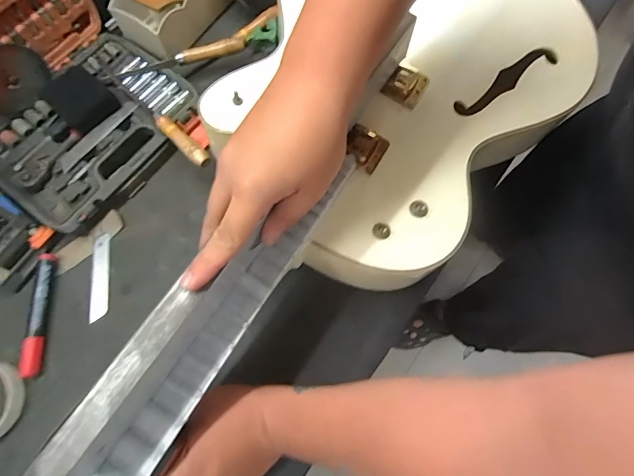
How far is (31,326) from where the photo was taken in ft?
1.370

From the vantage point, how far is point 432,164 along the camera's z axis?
394 millimetres

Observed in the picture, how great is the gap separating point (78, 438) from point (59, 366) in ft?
0.680

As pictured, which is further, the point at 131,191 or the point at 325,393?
the point at 131,191

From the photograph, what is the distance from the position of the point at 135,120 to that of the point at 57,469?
15.56 inches

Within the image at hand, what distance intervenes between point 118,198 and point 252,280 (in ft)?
0.807

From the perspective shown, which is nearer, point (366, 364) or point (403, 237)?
point (403, 237)

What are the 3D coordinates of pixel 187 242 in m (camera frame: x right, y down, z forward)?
(-0.171, 0.006, 0.493)

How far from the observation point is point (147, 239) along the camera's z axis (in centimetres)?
48.0

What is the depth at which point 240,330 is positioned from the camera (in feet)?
1.074

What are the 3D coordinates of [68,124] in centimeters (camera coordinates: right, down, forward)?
(-32.3, -14.7, 48.6)

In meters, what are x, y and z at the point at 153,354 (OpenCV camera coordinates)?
(-0.120, 0.086, 0.275)

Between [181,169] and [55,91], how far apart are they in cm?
19.3

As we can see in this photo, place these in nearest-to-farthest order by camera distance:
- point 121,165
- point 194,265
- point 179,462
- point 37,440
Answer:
point 194,265
point 179,462
point 37,440
point 121,165

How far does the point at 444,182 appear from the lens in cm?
38.9

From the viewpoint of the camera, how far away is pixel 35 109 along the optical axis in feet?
1.613

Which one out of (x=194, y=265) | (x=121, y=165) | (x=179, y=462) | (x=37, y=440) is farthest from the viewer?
(x=121, y=165)

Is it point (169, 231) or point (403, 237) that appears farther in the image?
point (169, 231)

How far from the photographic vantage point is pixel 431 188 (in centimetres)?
38.6

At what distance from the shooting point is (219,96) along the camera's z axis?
40.2 cm

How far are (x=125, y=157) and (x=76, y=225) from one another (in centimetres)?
10.2

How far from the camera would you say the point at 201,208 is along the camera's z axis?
0.498 meters

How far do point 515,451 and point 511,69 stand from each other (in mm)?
407
